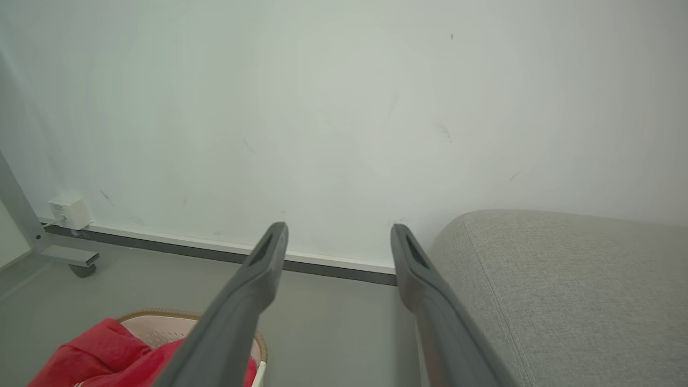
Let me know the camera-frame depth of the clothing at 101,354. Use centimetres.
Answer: About 39.1 centimetres
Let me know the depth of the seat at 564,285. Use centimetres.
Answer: About 27.4 centimetres
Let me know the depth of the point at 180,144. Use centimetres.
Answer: About 62.8 centimetres
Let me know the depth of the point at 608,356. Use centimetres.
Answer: About 20.5 centimetres
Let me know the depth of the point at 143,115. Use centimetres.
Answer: About 60.4 centimetres
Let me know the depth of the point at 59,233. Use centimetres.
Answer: About 82.8 centimetres
